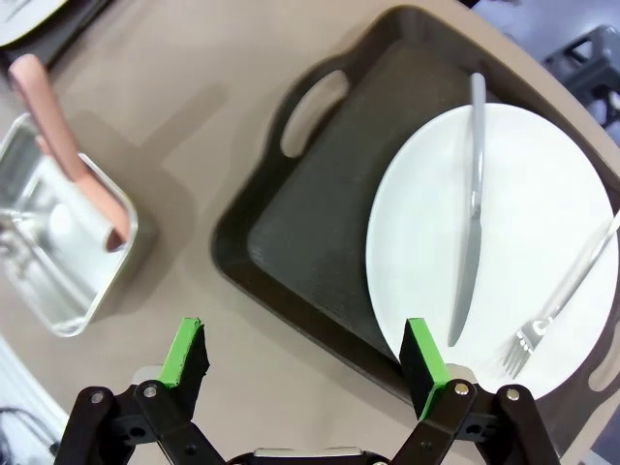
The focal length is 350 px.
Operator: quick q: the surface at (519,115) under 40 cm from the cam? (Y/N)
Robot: Y
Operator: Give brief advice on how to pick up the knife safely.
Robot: Grip it by the handle
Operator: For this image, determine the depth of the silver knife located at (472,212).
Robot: 26.4 cm
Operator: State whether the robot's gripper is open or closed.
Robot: Open
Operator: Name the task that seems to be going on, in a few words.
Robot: Sorting dishes and cutlery
